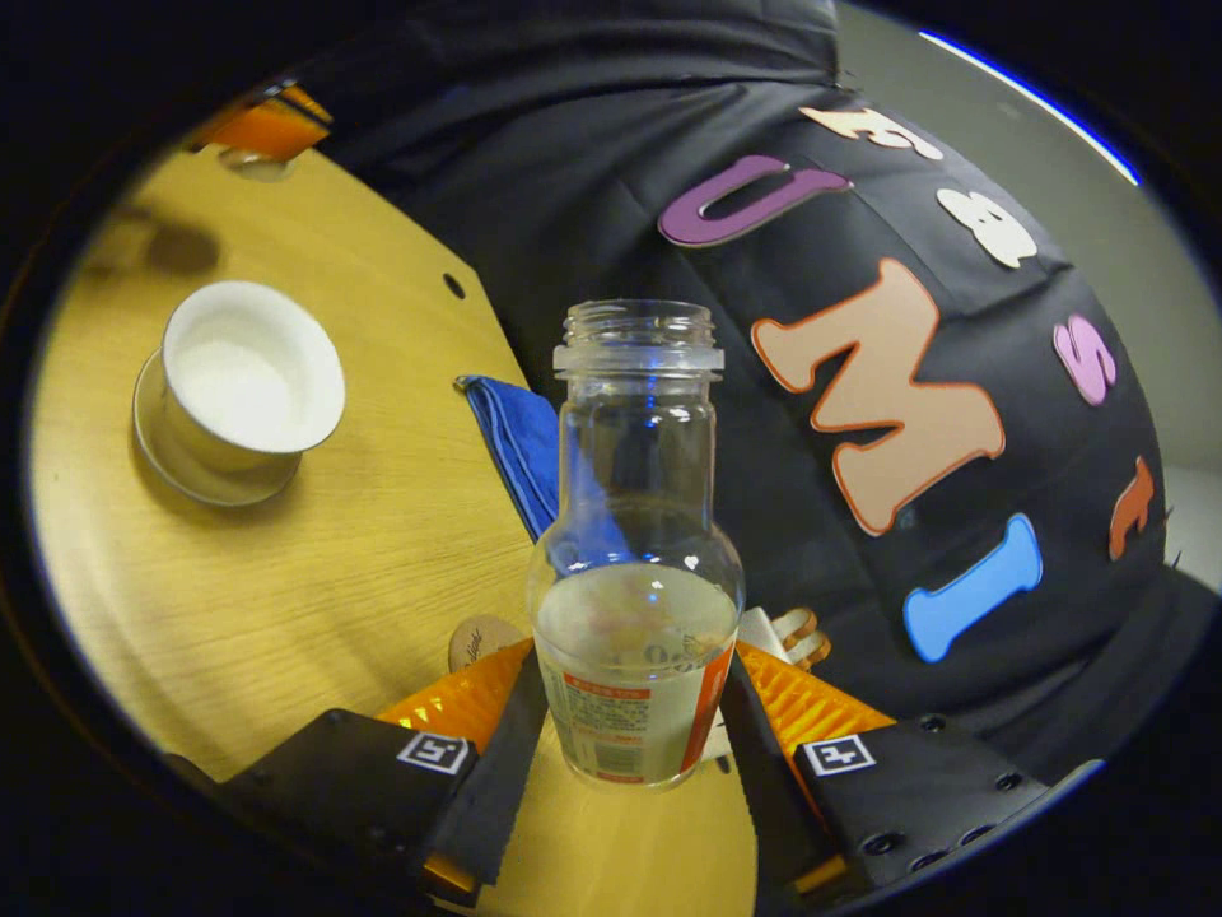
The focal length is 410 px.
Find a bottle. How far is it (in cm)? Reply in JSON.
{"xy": [632, 568], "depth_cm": 9.2}
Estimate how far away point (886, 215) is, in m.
0.493
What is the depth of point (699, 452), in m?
0.095
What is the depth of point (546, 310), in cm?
63.4
